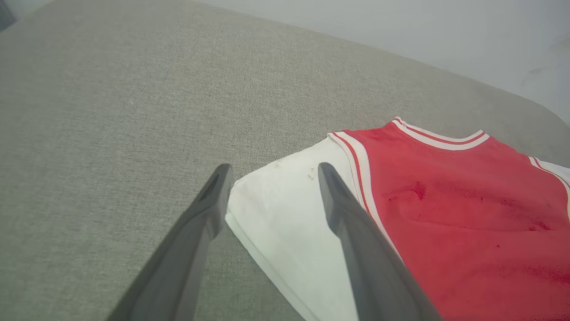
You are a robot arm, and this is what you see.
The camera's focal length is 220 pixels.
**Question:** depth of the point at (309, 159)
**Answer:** 20.0 centimeters.

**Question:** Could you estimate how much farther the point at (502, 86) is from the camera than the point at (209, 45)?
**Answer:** 37.2 centimeters.

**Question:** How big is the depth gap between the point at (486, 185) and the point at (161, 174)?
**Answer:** 5.8 centimeters.

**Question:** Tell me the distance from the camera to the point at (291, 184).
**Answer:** 18.3 centimeters.

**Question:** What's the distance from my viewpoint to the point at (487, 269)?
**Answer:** 17.5 centimeters.

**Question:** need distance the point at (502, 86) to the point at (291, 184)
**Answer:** 84.7 centimeters.

